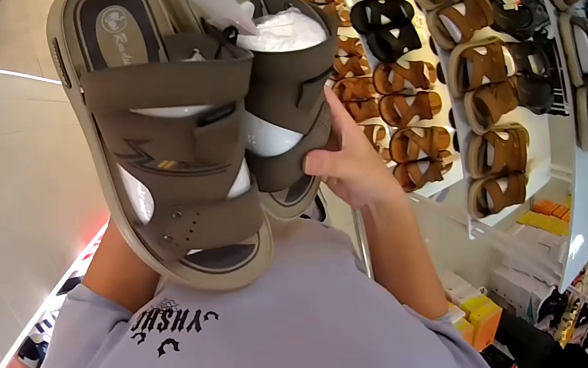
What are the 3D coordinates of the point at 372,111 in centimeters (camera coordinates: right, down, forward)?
(38.7, -34.7, 146.6)

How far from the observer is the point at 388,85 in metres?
0.930

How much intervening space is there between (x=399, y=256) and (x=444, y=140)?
80.7 cm

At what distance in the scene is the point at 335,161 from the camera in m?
0.270

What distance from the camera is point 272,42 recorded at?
0.182 metres

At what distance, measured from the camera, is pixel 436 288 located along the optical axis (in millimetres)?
355

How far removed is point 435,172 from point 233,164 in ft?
3.129

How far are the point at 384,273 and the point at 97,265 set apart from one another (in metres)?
0.322

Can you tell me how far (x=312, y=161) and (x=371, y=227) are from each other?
0.449ft

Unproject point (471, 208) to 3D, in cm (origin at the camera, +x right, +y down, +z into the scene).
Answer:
(45.3, 5.2, 70.1)

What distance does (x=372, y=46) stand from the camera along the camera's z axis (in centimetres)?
87.7

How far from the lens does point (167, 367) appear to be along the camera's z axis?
17.7cm

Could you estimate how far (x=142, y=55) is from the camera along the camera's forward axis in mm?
177

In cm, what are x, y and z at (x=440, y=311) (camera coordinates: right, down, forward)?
(19.7, 15.6, 35.1)

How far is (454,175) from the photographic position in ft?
3.519

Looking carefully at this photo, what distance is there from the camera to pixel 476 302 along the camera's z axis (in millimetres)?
1686
